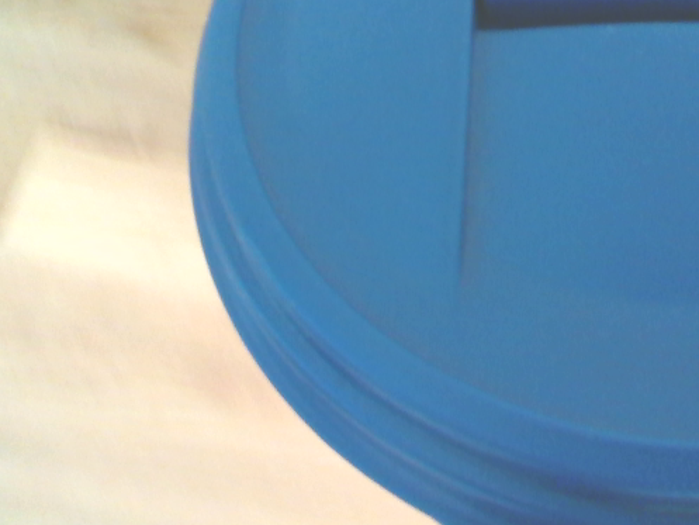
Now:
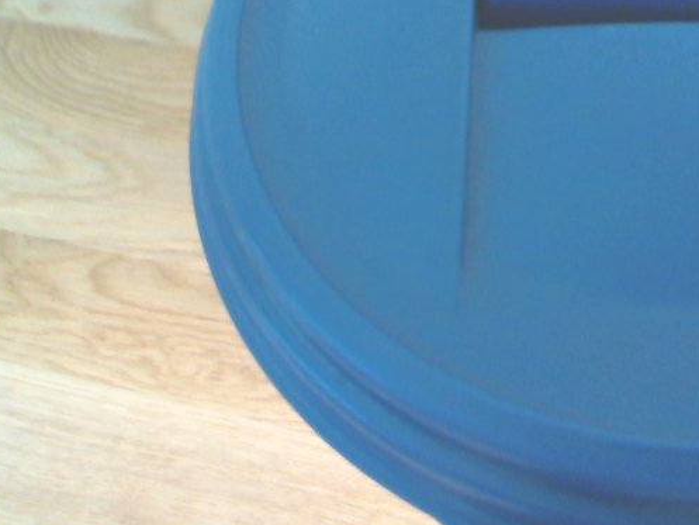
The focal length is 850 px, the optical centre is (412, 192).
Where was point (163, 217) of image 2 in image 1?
out of view
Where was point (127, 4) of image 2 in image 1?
out of view
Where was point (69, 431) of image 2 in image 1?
out of view
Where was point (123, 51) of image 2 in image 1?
out of view
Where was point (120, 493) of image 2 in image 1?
out of view
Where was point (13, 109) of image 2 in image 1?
out of view
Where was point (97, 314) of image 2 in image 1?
out of view
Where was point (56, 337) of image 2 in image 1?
out of view
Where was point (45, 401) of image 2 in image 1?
out of view
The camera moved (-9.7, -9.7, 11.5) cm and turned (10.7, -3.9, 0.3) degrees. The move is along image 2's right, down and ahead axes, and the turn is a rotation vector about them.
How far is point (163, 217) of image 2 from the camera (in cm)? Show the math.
Match in image 1: out of view, so can't triangulate
Estimated depth: about 34.8 cm
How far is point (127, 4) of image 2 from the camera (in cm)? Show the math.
Match in image 1: out of view, so can't triangulate
Estimated depth: about 39.8 cm
